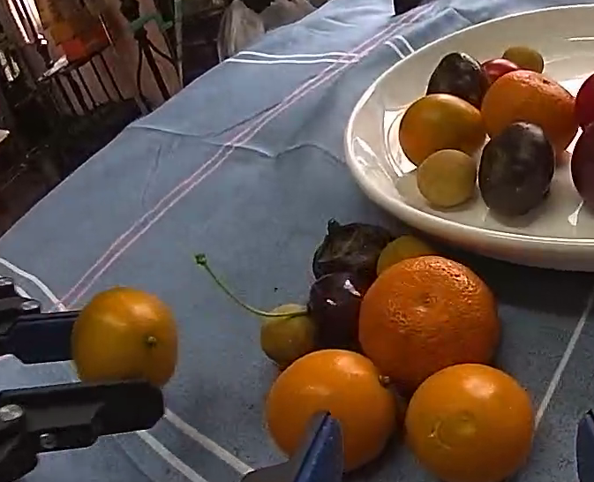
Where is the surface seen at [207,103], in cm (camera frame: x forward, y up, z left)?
(49.2, 12.5, 8.7)

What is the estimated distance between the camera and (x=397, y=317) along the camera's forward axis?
0.522ft

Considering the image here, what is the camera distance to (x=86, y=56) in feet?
9.03

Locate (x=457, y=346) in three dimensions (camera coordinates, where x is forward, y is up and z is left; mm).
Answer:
(151, -31, -46)

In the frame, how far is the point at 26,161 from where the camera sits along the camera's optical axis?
3.54m

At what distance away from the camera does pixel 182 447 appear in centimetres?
19.7

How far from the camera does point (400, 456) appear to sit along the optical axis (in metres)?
0.16

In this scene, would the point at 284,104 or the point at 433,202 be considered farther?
the point at 284,104

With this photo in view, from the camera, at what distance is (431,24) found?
0.43m

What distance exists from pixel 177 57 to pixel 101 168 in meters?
1.63

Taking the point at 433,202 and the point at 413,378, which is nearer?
the point at 413,378

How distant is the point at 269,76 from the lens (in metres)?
0.49

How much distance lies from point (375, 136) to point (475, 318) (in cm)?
14.5

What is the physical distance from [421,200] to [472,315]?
9.5 centimetres

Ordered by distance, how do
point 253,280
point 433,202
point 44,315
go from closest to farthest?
point 44,315, point 433,202, point 253,280

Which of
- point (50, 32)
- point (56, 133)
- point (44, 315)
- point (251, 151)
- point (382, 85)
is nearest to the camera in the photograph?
point (44, 315)

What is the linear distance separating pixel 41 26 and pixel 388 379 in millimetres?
3683

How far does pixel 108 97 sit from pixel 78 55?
1.298 feet

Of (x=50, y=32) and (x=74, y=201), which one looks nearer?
(x=74, y=201)

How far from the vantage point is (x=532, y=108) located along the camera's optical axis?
216mm

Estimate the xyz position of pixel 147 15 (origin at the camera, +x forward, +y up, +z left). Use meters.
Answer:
(1.995, 0.880, 0.644)

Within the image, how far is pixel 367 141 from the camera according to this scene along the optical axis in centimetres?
26.7

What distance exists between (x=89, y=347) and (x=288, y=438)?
0.07 m
